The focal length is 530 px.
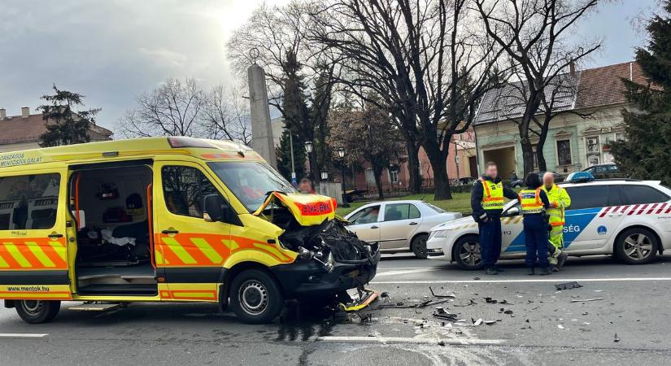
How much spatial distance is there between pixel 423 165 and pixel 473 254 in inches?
2168

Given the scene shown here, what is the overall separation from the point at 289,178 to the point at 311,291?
5777 cm

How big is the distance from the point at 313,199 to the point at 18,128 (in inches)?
2720

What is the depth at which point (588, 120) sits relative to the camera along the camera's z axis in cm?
4316

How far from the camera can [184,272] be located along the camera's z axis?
6691 millimetres

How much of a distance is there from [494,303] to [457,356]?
2.17 m

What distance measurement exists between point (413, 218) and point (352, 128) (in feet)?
120

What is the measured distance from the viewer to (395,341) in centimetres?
558

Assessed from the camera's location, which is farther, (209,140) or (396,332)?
(209,140)

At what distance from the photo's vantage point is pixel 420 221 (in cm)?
1253

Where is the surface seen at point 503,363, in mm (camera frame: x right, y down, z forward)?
(1506, 1612, 4734)

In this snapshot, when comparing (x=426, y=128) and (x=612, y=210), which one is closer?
(x=612, y=210)

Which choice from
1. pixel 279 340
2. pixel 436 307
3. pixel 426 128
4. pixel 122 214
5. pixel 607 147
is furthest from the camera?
pixel 426 128

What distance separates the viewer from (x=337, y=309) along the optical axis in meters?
7.08

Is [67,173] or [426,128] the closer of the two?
[67,173]

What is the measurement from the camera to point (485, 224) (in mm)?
9148

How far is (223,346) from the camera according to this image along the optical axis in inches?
231

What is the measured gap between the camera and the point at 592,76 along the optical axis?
44750 mm

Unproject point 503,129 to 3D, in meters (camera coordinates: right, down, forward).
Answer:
(14.67, -4.67, 46.34)

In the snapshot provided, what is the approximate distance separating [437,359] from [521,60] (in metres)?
23.7

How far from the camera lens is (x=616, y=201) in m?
9.48

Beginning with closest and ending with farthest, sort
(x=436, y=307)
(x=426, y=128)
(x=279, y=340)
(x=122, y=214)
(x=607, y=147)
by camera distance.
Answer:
(x=279, y=340) < (x=436, y=307) < (x=122, y=214) < (x=607, y=147) < (x=426, y=128)

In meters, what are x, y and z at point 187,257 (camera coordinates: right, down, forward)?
(-1.87, 0.94, 6.67)
